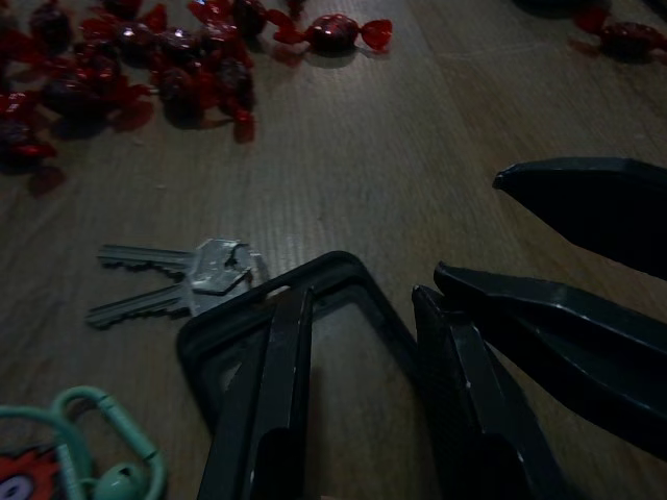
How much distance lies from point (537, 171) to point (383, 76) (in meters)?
0.12

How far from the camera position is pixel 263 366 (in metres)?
0.08

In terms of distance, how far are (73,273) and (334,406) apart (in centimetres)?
10.4

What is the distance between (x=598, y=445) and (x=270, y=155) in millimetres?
155

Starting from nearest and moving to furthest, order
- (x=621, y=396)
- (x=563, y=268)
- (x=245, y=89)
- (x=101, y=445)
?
(x=621, y=396), (x=101, y=445), (x=563, y=268), (x=245, y=89)

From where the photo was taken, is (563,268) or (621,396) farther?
(563,268)

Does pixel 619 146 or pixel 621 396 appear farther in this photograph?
pixel 619 146

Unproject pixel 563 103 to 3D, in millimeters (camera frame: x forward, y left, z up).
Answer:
(199, -107, 70)

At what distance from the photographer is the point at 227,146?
0.599 feet

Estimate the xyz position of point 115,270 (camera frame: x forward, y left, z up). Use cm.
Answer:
(15.0, 8.0, -0.7)

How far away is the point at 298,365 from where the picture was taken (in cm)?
7.8

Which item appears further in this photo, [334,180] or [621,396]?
[334,180]

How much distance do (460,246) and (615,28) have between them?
0.540ft

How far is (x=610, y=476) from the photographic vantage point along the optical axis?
118mm

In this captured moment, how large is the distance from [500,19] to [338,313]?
0.20 metres

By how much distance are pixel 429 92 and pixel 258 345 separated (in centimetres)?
16.3

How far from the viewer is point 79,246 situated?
0.508ft

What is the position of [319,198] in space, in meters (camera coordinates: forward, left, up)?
(0.168, 0.007, 0.021)

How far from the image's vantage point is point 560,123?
0.630 ft

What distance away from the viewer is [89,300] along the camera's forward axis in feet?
0.47

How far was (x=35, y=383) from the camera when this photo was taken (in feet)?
0.42

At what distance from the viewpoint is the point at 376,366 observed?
0.13 metres

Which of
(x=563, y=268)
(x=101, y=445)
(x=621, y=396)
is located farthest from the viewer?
(x=563, y=268)
